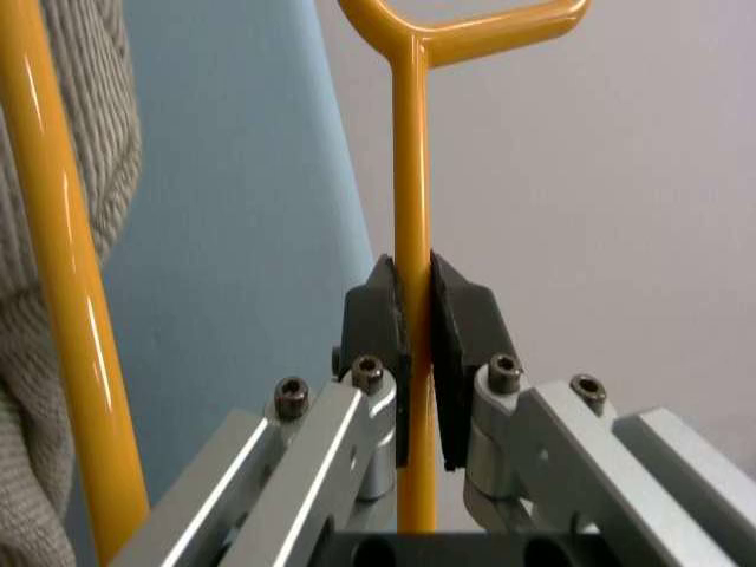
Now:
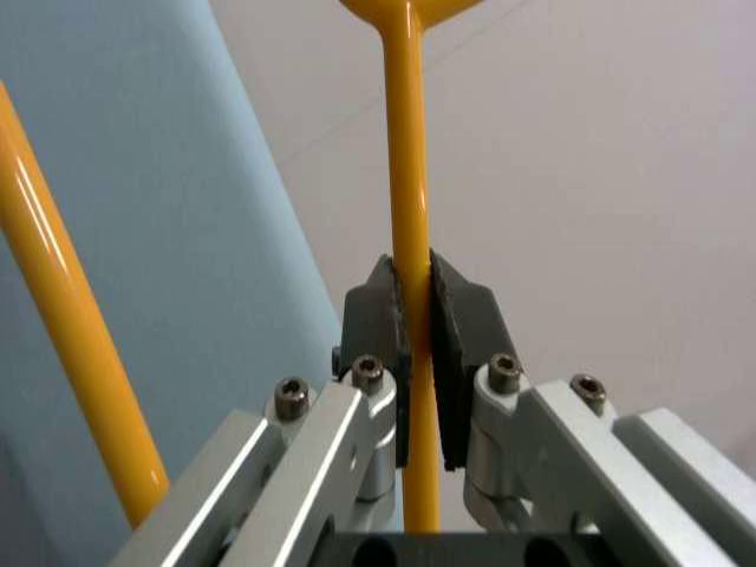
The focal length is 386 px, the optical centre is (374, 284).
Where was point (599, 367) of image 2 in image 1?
[605, 362]
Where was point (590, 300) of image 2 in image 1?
[605, 296]
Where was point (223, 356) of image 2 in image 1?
[266, 232]
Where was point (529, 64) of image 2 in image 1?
[581, 59]
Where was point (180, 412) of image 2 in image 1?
[218, 272]
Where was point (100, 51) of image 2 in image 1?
out of view
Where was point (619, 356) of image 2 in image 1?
[626, 357]
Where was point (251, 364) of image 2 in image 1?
[289, 247]
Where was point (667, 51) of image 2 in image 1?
[715, 82]
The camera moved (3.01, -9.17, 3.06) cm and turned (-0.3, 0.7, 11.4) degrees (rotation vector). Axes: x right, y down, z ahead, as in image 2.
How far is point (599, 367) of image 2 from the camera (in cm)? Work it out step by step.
In image 1: (605, 362)
Lens distortion: small, but non-square pixels can throw off triangulation
Depth by eye ≈ 68.0 cm
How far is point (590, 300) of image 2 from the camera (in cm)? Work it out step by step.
In image 1: (605, 296)
Lens distortion: small
With the camera's turn undone = (605, 296) rotated by (0.3, -0.7, -11.4) degrees = (596, 249)
Disparity in y = 249 - 300 = -51 px
Pixels from centre = 249 - 284 = -35 px
Depth = (focal length × move down - pixels from centre × move ahead) / disparity = (386 × (-9.17) - (-35) × 3.06) / (-51) = (-3539.62 - (-107.1)) / (-51) = -3432.52 / (-51) = 67.3 cm
